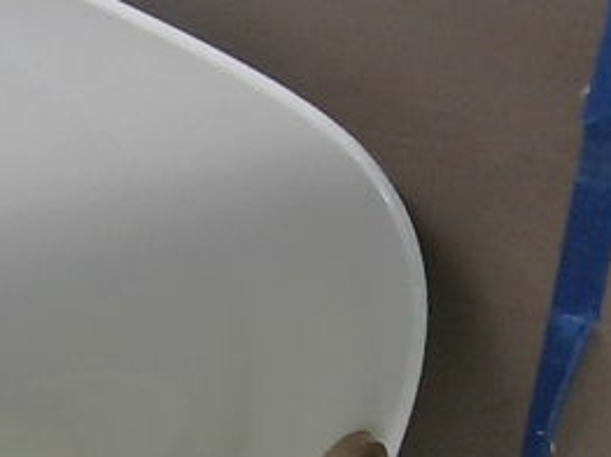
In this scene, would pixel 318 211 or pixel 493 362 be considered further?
pixel 493 362

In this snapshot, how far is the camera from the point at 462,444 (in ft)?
0.781

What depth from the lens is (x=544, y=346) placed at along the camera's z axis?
0.225 meters

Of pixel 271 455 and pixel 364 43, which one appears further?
pixel 364 43

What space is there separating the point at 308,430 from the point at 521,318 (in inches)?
2.39

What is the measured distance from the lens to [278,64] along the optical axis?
24.7cm

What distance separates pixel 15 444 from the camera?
5.13 inches

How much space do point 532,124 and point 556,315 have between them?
3.9 cm

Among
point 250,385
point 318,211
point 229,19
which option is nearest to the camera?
point 250,385

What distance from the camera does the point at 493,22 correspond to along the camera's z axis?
0.220m

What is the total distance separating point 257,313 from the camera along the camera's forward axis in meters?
0.175

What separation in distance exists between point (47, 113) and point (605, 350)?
11.9 centimetres

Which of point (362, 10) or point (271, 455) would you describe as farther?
point (362, 10)

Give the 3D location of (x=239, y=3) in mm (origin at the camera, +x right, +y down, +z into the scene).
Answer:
(-15, -51, 251)

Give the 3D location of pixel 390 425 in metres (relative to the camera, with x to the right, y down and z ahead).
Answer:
(0.017, 0.039, 0.214)

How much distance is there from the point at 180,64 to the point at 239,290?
6.7cm

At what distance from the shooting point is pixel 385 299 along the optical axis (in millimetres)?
209

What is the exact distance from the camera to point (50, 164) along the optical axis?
0.158m

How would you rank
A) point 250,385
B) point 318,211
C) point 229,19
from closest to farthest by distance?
point 250,385
point 318,211
point 229,19

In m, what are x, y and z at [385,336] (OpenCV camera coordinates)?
(0.015, 0.021, 0.208)

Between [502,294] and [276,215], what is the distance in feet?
0.210

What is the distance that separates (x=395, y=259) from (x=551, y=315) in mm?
36

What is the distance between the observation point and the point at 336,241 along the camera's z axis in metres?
0.199
